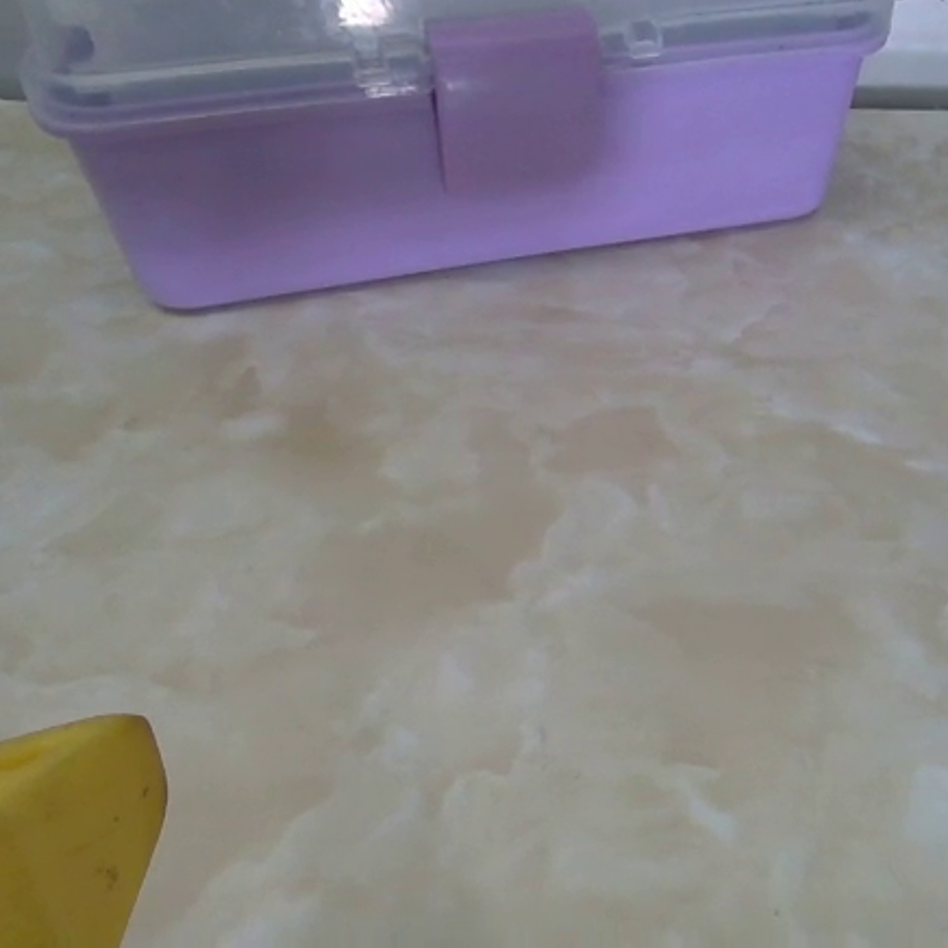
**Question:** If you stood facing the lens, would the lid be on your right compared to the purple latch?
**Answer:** Yes.

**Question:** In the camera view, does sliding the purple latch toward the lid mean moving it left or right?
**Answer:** Left.

